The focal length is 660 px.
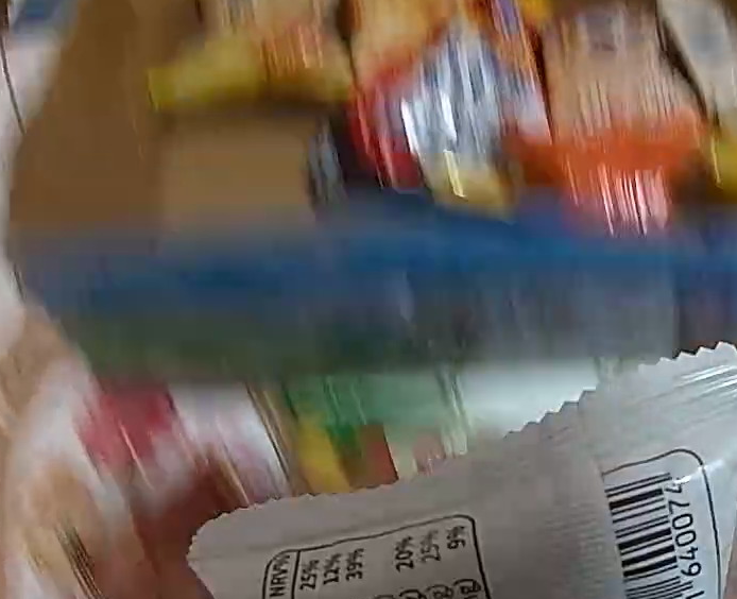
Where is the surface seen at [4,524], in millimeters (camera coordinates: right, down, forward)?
(-165, 86, 243)

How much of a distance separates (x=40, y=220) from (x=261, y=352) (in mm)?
87

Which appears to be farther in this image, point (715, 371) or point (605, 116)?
point (605, 116)

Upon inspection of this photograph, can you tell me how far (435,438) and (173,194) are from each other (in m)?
0.159

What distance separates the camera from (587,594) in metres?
0.075

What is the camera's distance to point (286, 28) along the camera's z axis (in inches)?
11.10

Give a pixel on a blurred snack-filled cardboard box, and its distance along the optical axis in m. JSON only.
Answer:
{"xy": [100, 63], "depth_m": 0.224}

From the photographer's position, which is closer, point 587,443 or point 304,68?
point 587,443

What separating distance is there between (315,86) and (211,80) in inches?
1.83

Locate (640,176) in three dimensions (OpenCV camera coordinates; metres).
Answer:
(0.104, -0.052, 0.240)

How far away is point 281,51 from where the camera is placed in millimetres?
277

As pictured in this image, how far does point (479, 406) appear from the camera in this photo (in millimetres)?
248

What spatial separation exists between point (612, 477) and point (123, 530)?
0.723 ft

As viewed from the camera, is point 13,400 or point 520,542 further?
point 13,400

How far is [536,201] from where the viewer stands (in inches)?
10.21

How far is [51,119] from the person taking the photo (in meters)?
0.185

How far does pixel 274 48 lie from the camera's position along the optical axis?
0.278 meters

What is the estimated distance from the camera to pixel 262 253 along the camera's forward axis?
161 millimetres
